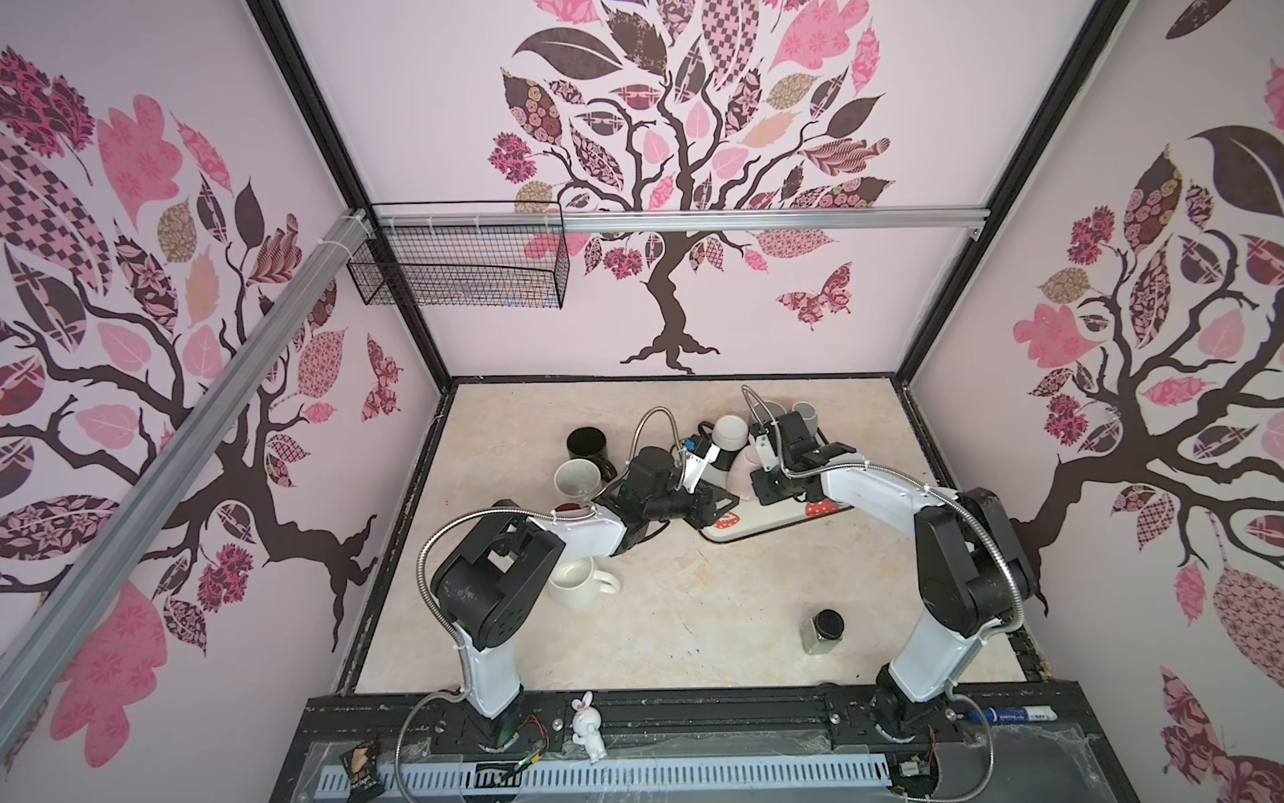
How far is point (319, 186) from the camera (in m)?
0.821
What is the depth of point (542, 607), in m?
0.872
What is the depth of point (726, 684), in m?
0.792
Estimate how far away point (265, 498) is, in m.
0.711
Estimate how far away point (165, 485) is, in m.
0.522
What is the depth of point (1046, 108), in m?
0.796
